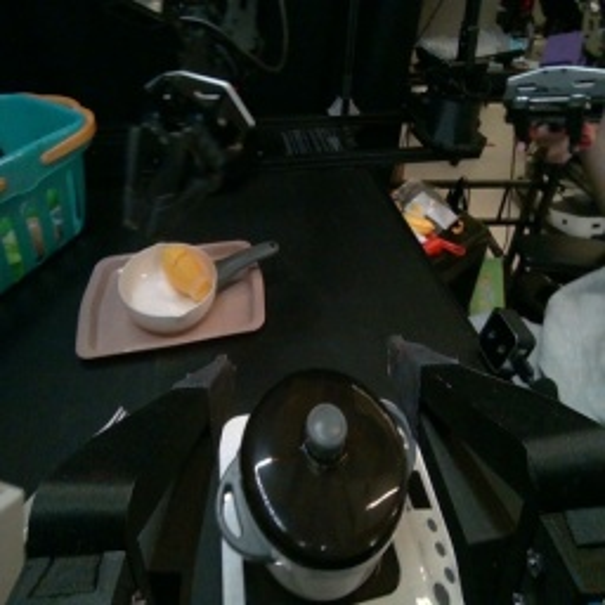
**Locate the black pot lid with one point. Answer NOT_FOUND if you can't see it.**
[327, 450]

